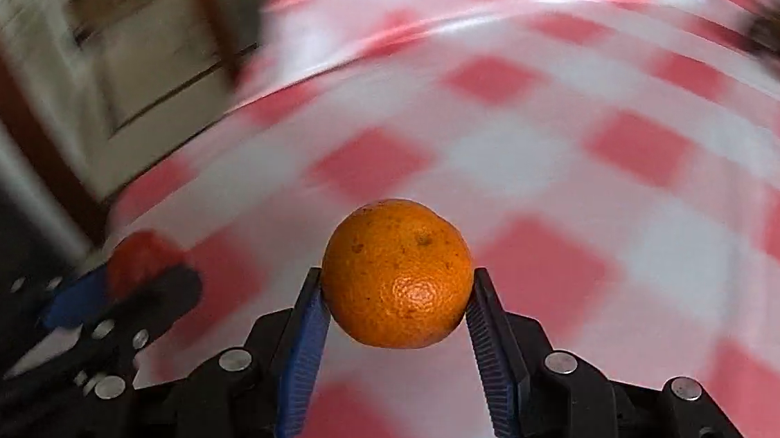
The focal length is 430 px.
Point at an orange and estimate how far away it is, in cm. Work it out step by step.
Pixel: (396, 268)
Opposite edges: (321, 274), (472, 274)
Apparent size = 472 - 321 = 151 px
Actual size ≈ 3.9 cm
Depth = focal length × actual size / apparent size = 430 × 3.9 / 151 = 11.1 cm
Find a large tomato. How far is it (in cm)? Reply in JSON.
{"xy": [143, 255], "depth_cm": 14.7}
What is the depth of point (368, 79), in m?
0.309
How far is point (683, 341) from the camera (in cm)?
13.5
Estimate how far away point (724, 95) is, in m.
0.239
